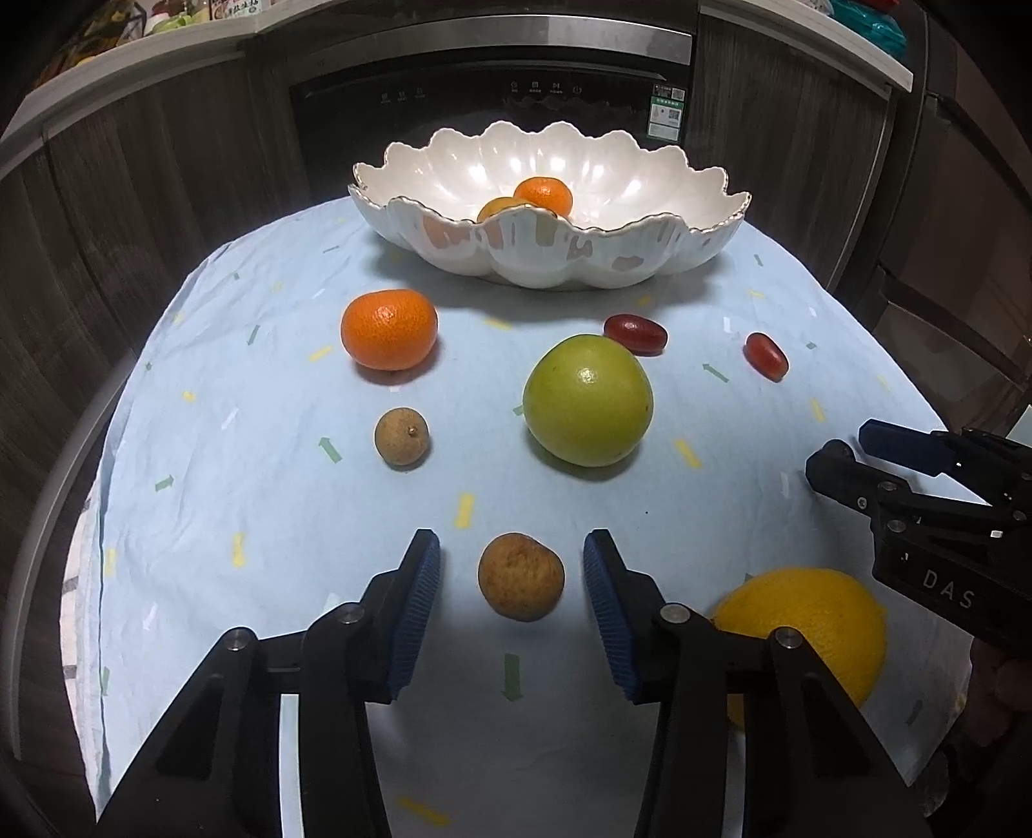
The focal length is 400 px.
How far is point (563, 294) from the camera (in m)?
0.226
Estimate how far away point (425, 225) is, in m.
0.171
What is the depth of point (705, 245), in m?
0.181
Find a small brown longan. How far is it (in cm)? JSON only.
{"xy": [521, 577], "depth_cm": 10.9}
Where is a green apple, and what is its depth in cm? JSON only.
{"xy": [589, 391], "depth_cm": 12.7}
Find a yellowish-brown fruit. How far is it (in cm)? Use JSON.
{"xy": [403, 434], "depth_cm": 14.6}
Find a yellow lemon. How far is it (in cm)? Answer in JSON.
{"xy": [829, 606], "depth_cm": 7.1}
